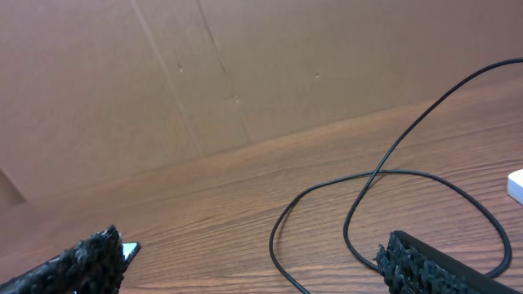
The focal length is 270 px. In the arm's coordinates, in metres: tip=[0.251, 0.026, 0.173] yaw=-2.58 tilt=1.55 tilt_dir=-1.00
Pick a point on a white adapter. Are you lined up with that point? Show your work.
White adapter: at (515, 184)
Going straight down, the gripper lands: below the image
Gap right in the image ≈ 0.226 m
Gap up in the image ≈ 0.165 m
Image right, in the arm's axes = (cos(yaw), sin(yaw)) = (cos(-2.58), sin(-2.58)) = (-0.846, -0.533)
Image up, in the arm's axes = (-sin(yaw), cos(yaw)) = (0.533, -0.846)
Move = gap right × image right + gap up × image up = 0.226 × (-0.846, -0.533) + 0.165 × (0.533, -0.846) = (-0.103, -0.260) m
Target = tip + move = (0.251, 0.026) + (-0.103, -0.260) = (0.148, -0.234) m
Distance to move = √((-0.103)² + (-0.260)²) = 0.280 m
Lined up (within 0.02 m)? 0.280 ≥ 0.02, so no
